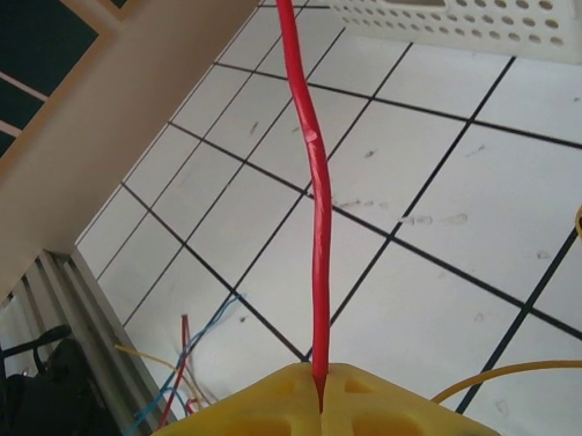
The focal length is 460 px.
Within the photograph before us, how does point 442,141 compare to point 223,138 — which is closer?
point 442,141

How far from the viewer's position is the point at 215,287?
0.39 metres

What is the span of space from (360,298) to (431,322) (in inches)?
2.04

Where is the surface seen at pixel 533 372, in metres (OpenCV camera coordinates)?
(0.119, 0.076, 0.216)

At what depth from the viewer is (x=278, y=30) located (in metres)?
0.55

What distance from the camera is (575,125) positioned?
26.6 cm

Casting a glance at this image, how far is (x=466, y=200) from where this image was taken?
28.6 centimetres

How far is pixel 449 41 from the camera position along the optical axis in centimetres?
35.1

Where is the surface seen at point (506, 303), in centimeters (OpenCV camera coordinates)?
(11.6, 4.6, 24.0)

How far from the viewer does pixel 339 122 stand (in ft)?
1.31

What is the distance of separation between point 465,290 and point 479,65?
178 mm

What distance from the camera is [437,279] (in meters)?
0.27

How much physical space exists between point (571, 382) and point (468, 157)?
0.15m

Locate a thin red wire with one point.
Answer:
(319, 193)

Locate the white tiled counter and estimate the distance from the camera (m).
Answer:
(428, 160), 0.320 m

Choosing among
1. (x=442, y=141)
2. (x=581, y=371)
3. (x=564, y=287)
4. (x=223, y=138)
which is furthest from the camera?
(x=223, y=138)

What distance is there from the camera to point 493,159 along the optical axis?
0.946ft

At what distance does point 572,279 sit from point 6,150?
627mm

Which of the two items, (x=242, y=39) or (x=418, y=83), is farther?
(x=242, y=39)
